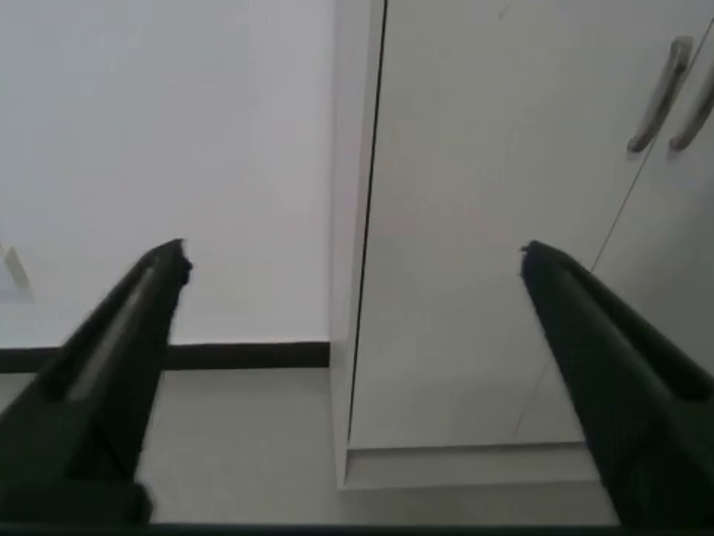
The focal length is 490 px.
Tell me the distance between the surface at (449, 113) and the surface at (386, 486).
Best guess: 68.5 cm.
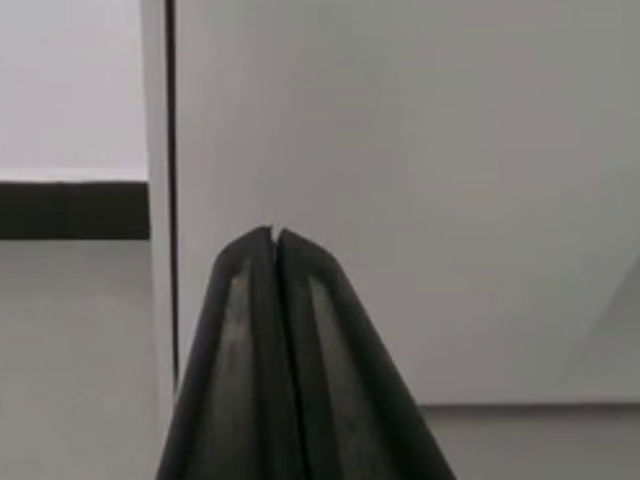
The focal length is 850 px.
Tell me the distance between the surface at (130, 300) and the surface at (181, 241).
Best guess: 35.2 cm.
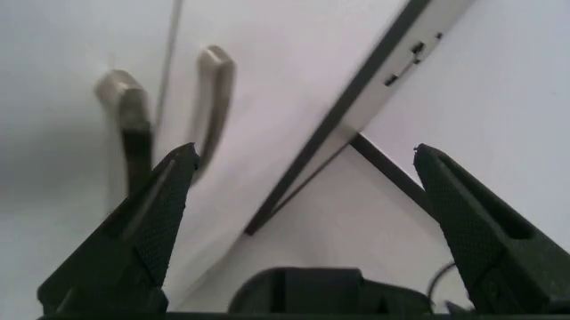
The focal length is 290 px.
Tell me the distance between the surface at (192, 22) and the surface at (272, 18).
Best guess: 9.1 cm.
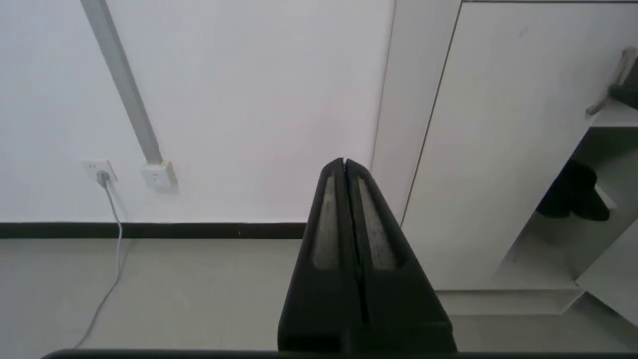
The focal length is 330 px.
Tell me the distance between the surface at (31, 157) and the surface at (466, 151).
Best guess: 107.2 cm.
